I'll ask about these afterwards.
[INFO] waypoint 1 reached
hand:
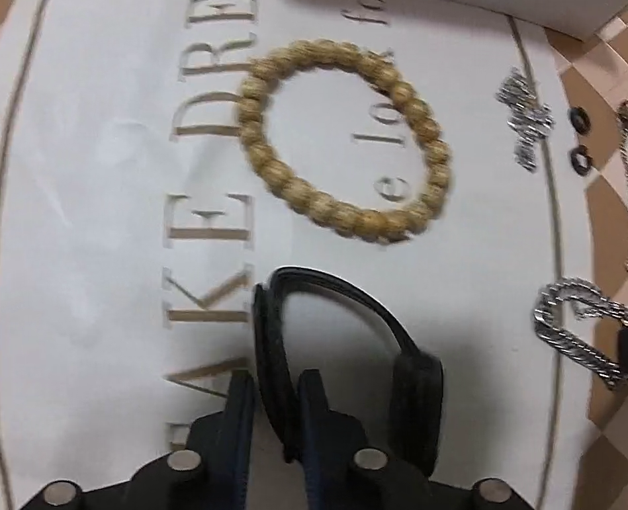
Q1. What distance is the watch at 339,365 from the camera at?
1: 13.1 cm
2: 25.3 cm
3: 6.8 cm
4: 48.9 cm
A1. 1: 13.1 cm

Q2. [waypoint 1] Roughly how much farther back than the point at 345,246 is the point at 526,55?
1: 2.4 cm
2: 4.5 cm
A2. 1: 2.4 cm

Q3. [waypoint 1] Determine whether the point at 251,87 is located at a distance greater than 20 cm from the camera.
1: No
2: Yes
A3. 1: No

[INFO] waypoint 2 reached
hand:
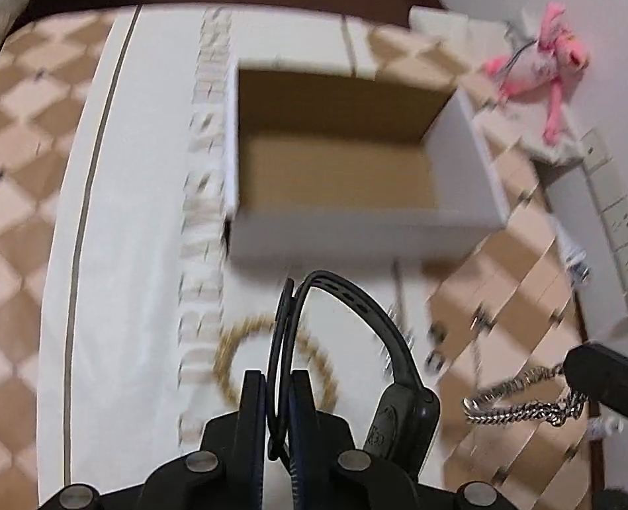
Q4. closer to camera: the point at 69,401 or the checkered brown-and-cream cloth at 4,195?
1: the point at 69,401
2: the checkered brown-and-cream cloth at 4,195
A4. 1: the point at 69,401

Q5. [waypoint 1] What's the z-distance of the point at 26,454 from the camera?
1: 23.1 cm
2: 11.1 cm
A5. 2: 11.1 cm

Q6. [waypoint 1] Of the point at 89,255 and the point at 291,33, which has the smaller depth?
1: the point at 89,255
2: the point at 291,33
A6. 1: the point at 89,255

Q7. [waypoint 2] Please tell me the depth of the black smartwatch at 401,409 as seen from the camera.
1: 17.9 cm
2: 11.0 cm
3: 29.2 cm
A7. 2: 11.0 cm

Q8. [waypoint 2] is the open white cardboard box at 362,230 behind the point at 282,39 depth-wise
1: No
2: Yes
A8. 1: No

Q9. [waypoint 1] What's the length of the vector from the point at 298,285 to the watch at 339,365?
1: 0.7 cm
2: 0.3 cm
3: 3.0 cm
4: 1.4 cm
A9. 3: 3.0 cm

